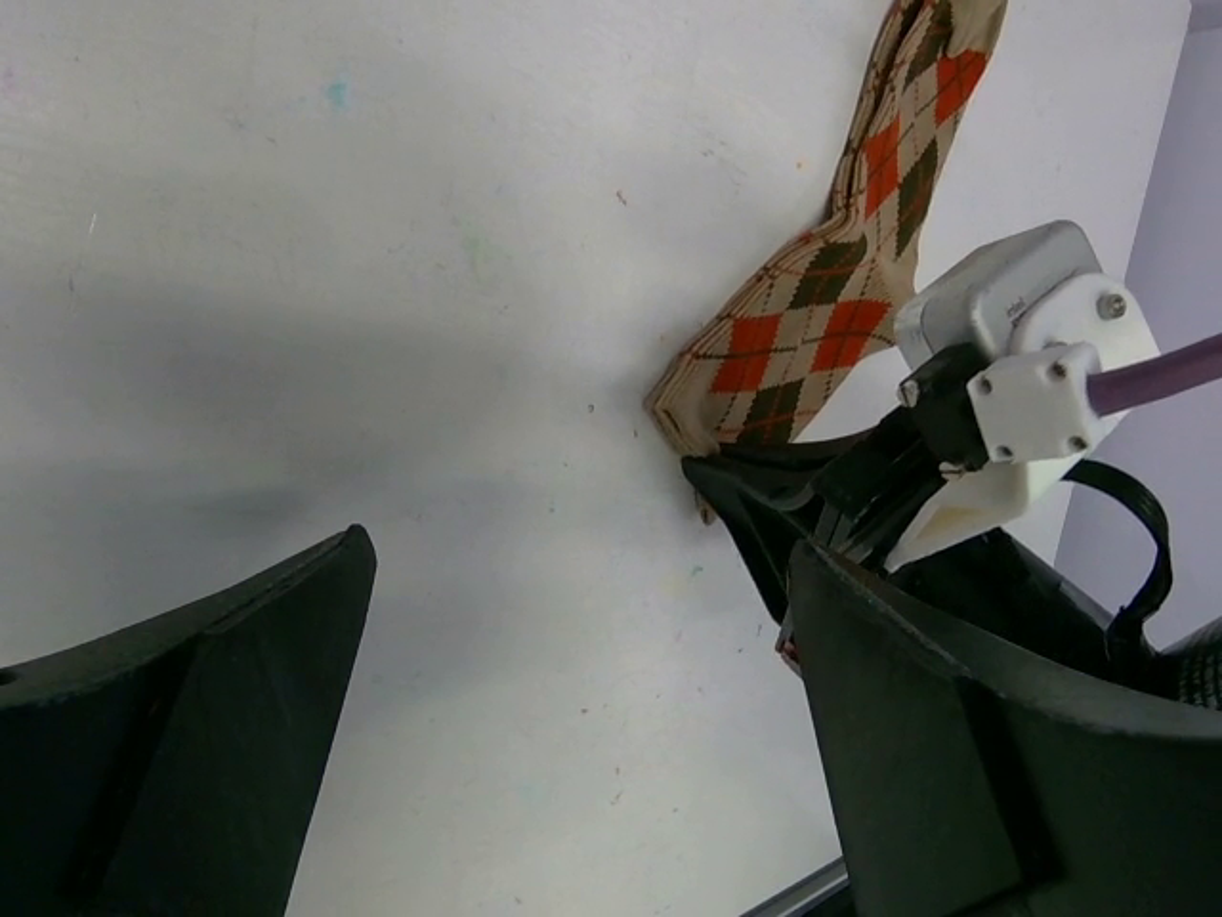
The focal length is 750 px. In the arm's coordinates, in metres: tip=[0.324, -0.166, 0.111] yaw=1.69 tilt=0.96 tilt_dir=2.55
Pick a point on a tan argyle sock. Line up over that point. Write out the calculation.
Tan argyle sock: at (757, 373)
Where the gripper would land: (360, 469)
Error right in the picture ≈ 0.173 m
Error up in the picture ≈ 0.020 m
Picture right, in the arm's axes = (cos(yaw), sin(yaw)) = (cos(1.69), sin(1.69)) = (-0.119, 0.993)
Picture up, in the arm's axes = (-sin(yaw), cos(yaw)) = (-0.993, -0.119)
Move = error right · picture right + error up · picture up = 0.173 · (-0.119, 0.993) + 0.020 · (-0.993, -0.119) = (-0.040, 0.169) m
Goal = tip + move = (0.324, -0.166) + (-0.040, 0.169) = (0.284, 0.003) m
Length of the move = √((-0.040)² + 0.169²) = 0.174 m
Lined up before the move (within 0.02 m)? 0.174 ≥ 0.02, so no
